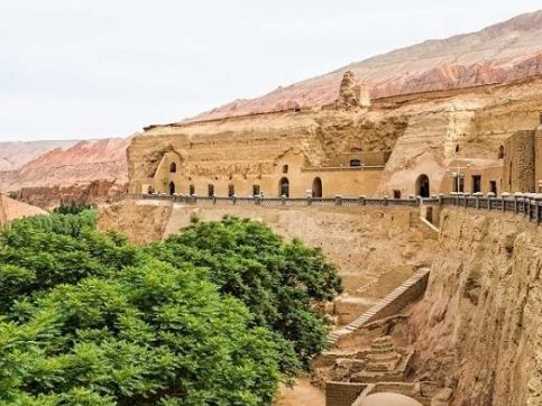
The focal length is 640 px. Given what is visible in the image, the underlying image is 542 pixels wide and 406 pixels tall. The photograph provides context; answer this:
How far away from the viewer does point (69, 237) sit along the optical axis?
50.3ft

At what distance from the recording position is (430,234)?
95.6 ft

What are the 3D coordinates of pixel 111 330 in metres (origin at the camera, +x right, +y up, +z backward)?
(-2.54, -2.03, -10.18)

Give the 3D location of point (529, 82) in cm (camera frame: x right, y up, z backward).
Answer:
(1524, 713, -3765)

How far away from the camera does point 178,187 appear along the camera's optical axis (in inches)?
2011

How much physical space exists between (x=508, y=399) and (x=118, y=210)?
119 feet

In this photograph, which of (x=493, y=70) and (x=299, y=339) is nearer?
(x=299, y=339)

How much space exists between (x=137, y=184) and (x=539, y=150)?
35.6 meters

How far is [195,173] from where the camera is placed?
49.9 metres

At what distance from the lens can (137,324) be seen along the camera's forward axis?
9952 mm

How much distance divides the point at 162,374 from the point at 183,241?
9.53 meters

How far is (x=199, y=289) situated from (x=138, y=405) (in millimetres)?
3104

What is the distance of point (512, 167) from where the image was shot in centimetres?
2740

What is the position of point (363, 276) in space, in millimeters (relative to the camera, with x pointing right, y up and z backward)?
(4314, -3446, -30016)

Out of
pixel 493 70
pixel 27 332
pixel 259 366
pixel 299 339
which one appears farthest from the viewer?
pixel 493 70

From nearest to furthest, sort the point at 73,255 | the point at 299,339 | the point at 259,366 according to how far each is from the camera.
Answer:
the point at 259,366 → the point at 73,255 → the point at 299,339

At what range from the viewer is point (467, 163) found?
3327 cm

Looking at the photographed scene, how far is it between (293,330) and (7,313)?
7.69 metres

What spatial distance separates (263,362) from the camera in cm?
1160

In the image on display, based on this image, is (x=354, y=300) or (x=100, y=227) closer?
(x=354, y=300)

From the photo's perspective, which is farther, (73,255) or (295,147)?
(295,147)

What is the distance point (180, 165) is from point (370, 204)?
2292 centimetres

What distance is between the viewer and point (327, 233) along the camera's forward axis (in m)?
33.1
